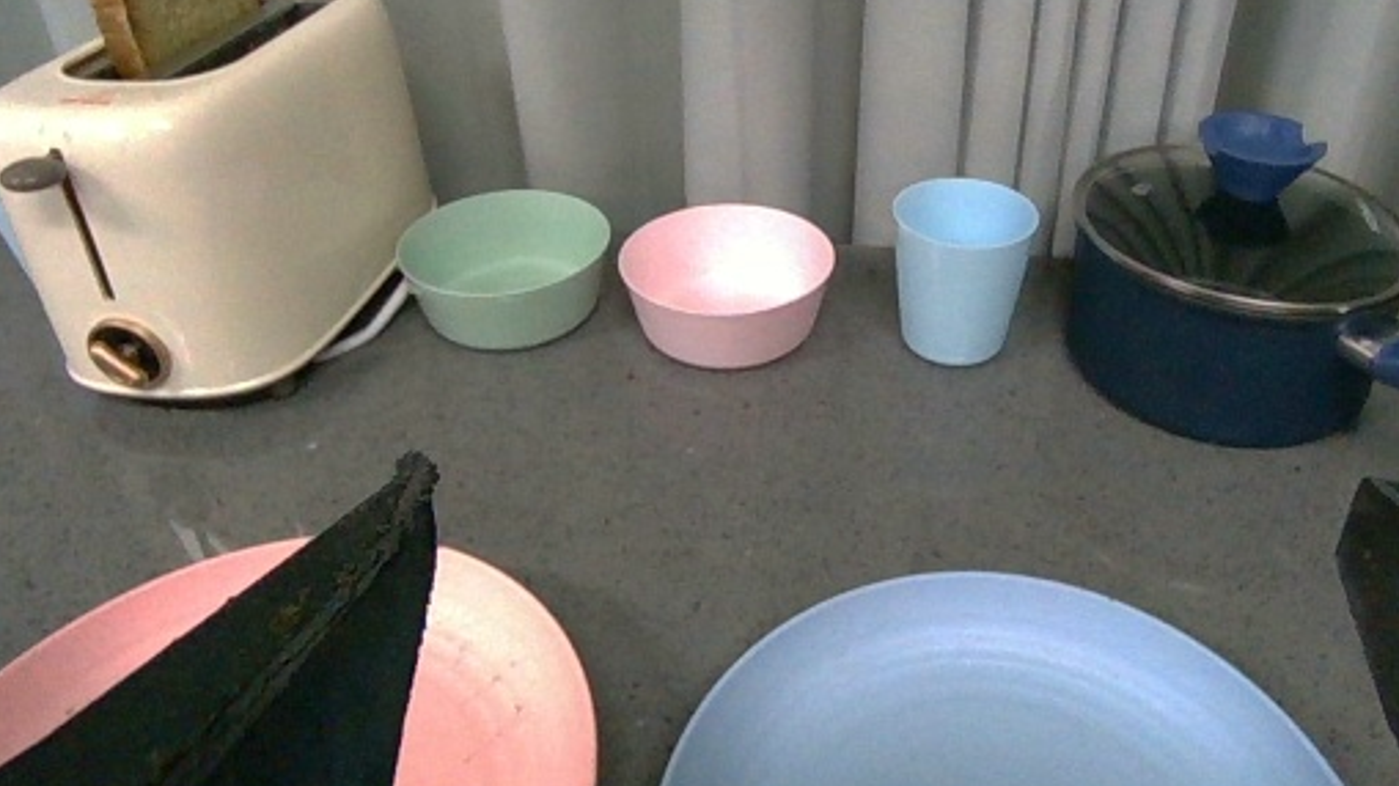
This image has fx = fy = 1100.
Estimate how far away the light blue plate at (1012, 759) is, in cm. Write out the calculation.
True size ≈ 20.9 cm
Edges: (680, 740), (1309, 740)
Apparent size = 1309 - 680 = 629 px
Depth = focal length · true size / apparent size = 1100 · 20.9 / 629 = 36.6 cm
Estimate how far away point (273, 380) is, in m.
0.54
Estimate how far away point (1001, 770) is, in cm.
37.7
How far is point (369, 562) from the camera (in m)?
0.09
